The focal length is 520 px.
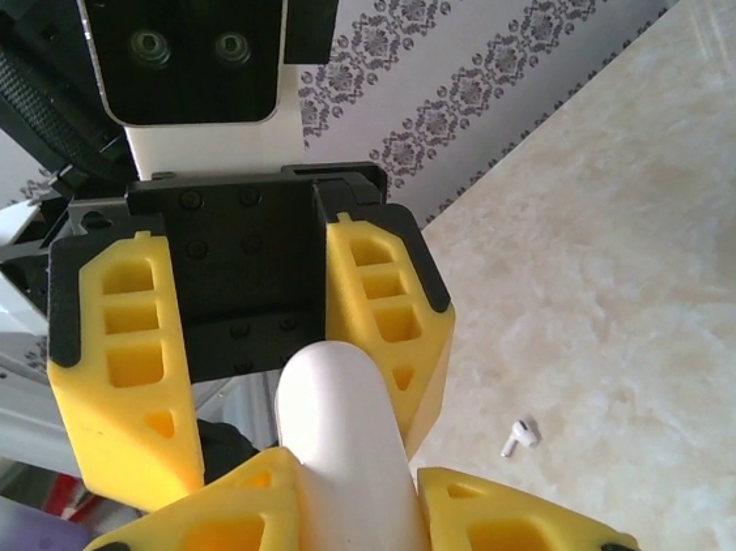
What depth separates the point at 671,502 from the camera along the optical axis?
0.32 meters

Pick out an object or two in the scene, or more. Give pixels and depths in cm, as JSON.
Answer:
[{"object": "case", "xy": [347, 447], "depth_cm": 8.2}]

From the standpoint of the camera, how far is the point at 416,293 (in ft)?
0.42

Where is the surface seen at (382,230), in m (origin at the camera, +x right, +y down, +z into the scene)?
(0.004, -0.012, 0.140)

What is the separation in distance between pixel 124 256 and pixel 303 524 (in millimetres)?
79

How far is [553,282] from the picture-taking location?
0.49 meters

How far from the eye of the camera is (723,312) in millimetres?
370

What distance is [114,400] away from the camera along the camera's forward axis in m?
0.10

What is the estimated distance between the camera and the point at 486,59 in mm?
679

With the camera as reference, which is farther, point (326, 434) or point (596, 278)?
point (596, 278)

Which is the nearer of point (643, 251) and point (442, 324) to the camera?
point (442, 324)

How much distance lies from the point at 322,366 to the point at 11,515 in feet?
2.72

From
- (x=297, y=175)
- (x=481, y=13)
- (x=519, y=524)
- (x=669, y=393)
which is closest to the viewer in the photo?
(x=519, y=524)

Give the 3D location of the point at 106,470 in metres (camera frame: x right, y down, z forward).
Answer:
(-0.051, 0.038, 0.099)

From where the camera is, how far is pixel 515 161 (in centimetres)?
65.3

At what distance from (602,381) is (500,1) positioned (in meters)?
0.49

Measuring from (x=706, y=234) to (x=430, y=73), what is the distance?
0.39 meters

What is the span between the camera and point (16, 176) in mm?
589
